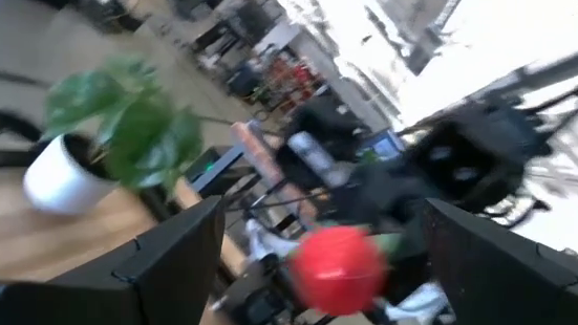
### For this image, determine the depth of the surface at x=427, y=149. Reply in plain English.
It's 215 mm away.

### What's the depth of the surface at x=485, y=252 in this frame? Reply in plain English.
Around 75 mm.

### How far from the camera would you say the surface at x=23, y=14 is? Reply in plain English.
Roughly 2578 mm from the viewpoint.

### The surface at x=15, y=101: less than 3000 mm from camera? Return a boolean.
True

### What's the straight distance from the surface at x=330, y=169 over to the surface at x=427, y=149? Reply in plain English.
Close to 64 mm.

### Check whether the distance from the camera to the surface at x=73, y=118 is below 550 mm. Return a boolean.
True

